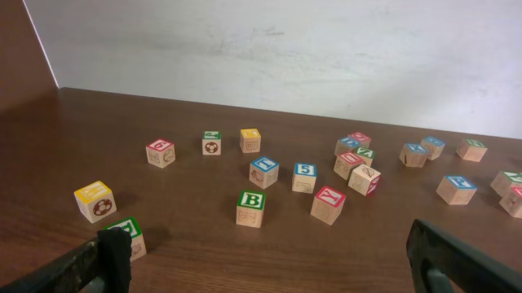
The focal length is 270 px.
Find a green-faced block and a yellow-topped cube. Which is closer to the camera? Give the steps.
Green-faced block: pixel (253, 198), depth ~ 31.8 cm
Yellow-topped cube: pixel (250, 135), depth ~ 45.1 cm
Compare the depths: 31.8 < 45.1
Closer: green-faced block
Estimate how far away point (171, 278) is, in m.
0.256
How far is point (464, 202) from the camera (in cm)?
38.1
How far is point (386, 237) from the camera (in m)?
0.322
